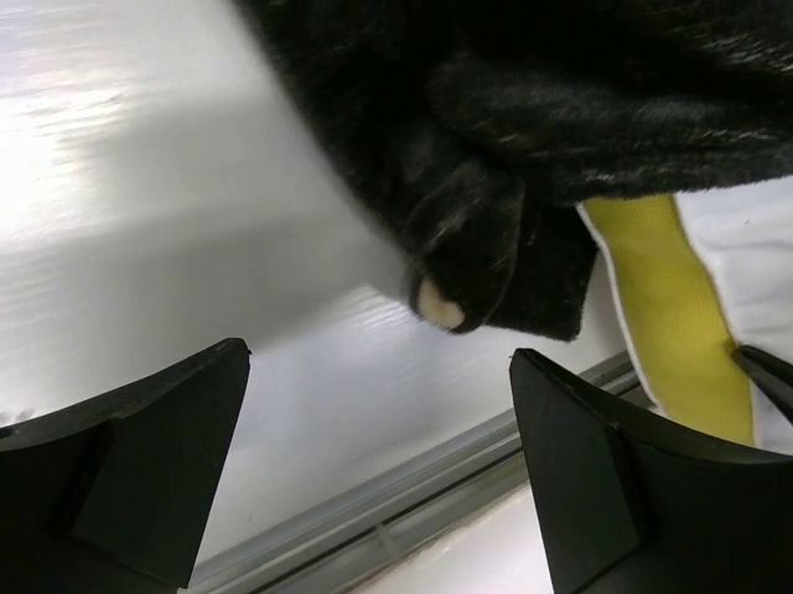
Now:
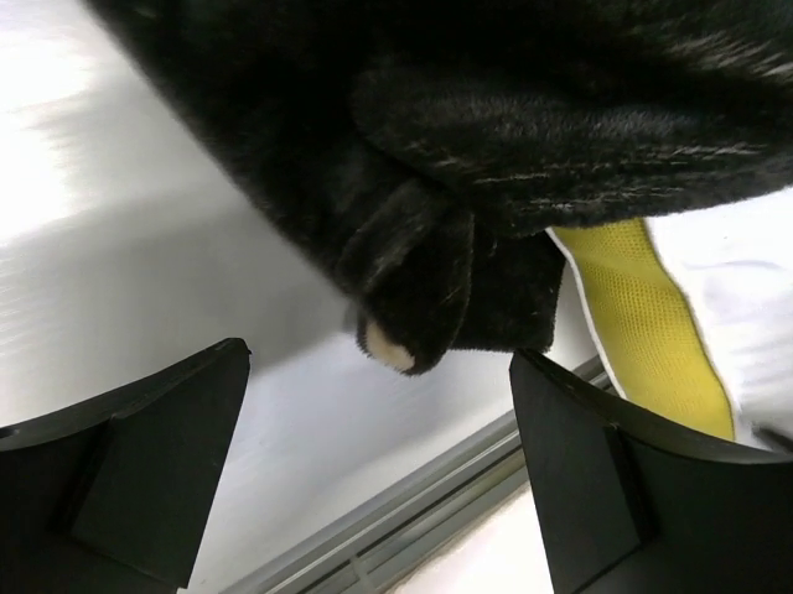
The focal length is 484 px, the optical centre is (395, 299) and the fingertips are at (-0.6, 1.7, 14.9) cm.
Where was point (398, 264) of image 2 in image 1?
[457, 229]
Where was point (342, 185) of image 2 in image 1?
[413, 159]
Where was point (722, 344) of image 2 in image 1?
[744, 325]
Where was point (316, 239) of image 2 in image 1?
[388, 204]
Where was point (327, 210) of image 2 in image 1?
[399, 179]
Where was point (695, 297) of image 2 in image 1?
[719, 276]
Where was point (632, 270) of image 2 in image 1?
[660, 251]
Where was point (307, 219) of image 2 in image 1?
[383, 185]
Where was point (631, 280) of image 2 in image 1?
[659, 261]
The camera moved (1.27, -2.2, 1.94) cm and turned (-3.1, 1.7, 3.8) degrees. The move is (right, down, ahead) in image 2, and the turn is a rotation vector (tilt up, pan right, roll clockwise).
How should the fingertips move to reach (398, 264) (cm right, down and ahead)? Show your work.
Same point in image 1: (457, 229)
Lens distortion: small
Corrected for the turn = (457, 229) rotated by (3.1, -1.7, -3.8) degrees = (437, 199)
Disparity in y = 199 - 264 = -65 px
Pixels from centre = 199 - 299 = -100 px
Depth = (focal length * move down - pixels from centre * move ahead) / disparity = (484 * (-2.2) - (-100) * 1.94) / (-65) = (-1064.8 - (-194)) / (-65) = -870.8 / (-65) = 13.4 cm
Right of the camera = (x - centre x) * depth / focal length = (398 - 395) * 13.4 / 484 = 0.1 cm
Down from the camera = (y - centre y) * depth / focal length = (264 - 299) * 13.4 / 484 = -1.0 cm
Offset = (right, down, depth) - fingertips = (0.1, -1.0, 13.4) - (-0.6, 1.7, 14.9) = (0.7, -2.7, -1.5) cm
Between the fingers? no
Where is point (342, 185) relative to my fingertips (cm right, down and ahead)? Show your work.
Same point in image 1: (413, 159)
Lens distortion: small
Corrected for the turn = (413, 159) rotated by (3.1, -1.7, -3.8) degrees = (388, 130)
Disparity in y = 130 - 185 = -55 px
Pixels from centre = 130 - 299 = -169 px
Depth = (focal length * move down - pixels from centre * move ahead) / disparity = (484 * (-2.2) - (-169) * 1.94) / (-55) = (-1064.8 - (-327.86)) / (-55) = -736.94 / (-55) = 13.4 cm
Right of the camera = (x - centre x) * depth / focal length = (342 - 395) * 13.4 / 484 = -1.5 cm
Down from the camera = (y - centre y) * depth / focal length = (185 - 299) * 13.4 / 484 = -3.2 cm
Offset = (right, down, depth) - fingertips = (-1.5, -3.2, 13.4) - (-0.6, 1.7, 14.9) = (-0.9, -4.9, -1.5) cm
Between the fingers? no
